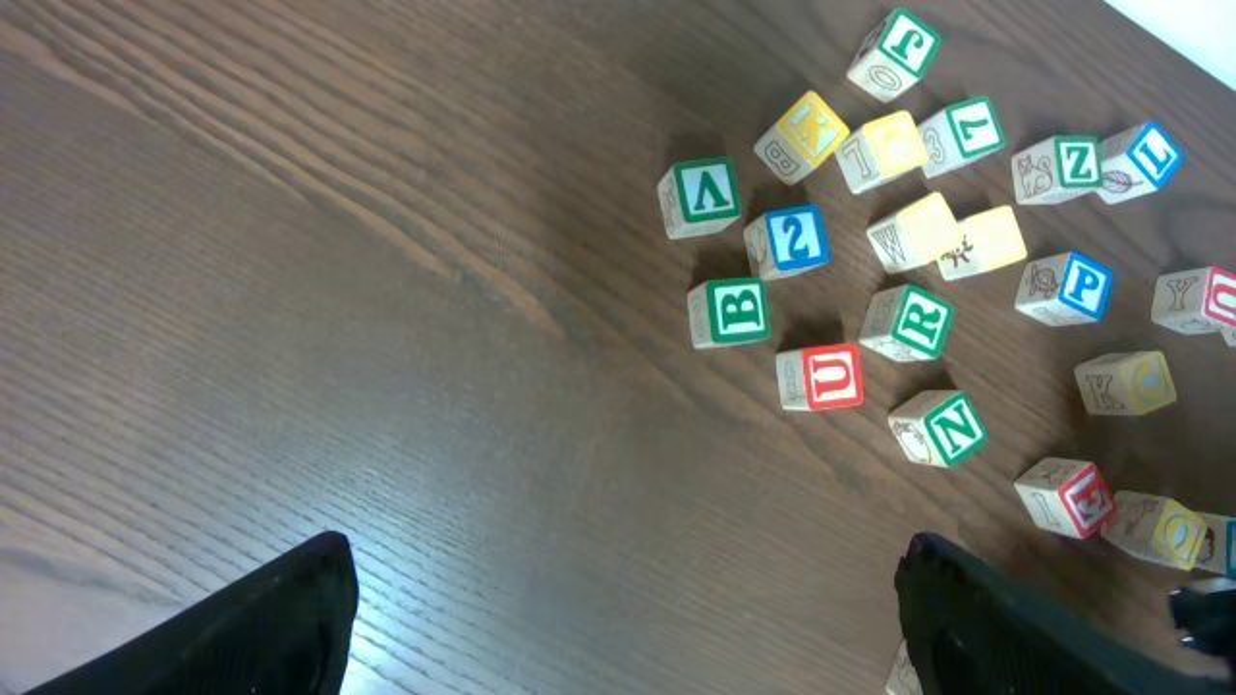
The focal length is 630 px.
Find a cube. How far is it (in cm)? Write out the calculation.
Location: (1144, 155)
Edges: (1124, 133), (1149, 192)
Apparent span = √((1149 - 1124)² + (192 - 133)²) = 64 px
True span ≈ 3.6 cm
Distance from the camera = focal length × true span / apparent span = 630 × 3.6 / 64 = 35.4 cm
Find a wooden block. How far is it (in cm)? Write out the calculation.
Location: (727, 302)
Edges: (691, 316), (768, 308)
Apparent span = √((768 - 691)² + (316 - 308)²) = 77 px
True span ≈ 3.7 cm
Distance from the camera = focal length × true span / apparent span = 630 × 3.7 / 77 = 30.3 cm
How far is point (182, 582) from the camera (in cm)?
27.2
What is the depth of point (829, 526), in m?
0.33
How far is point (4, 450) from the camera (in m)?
0.26
